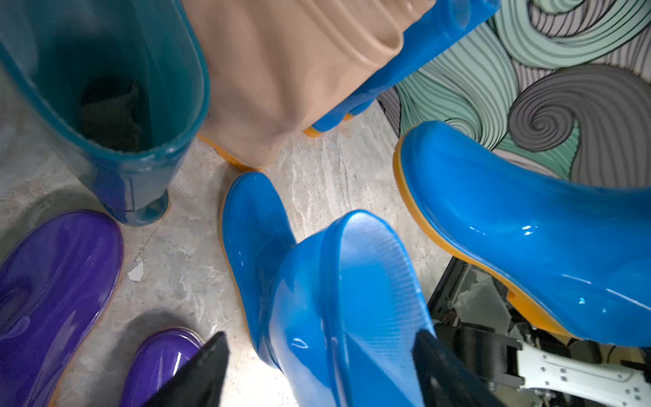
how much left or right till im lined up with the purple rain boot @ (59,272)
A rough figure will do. 10 in to the left
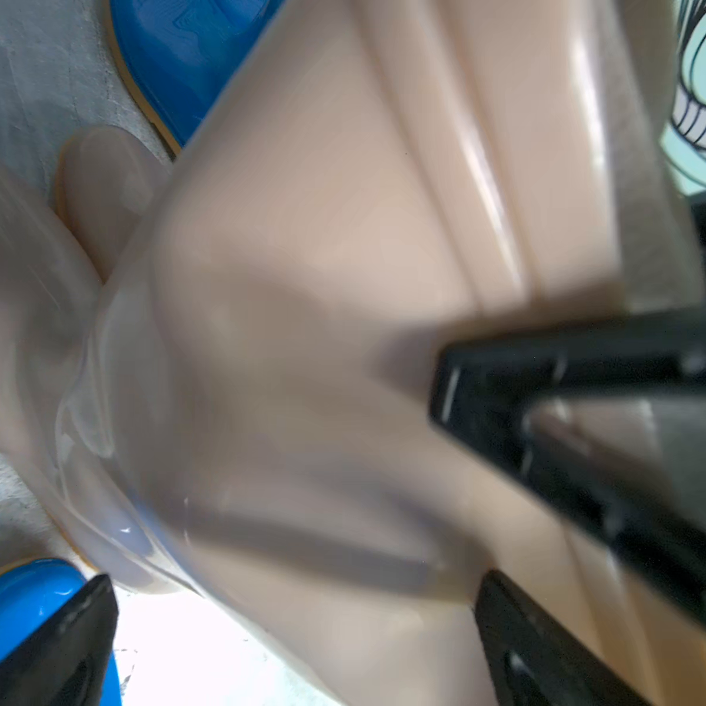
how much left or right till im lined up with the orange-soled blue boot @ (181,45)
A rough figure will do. 4 in to the left
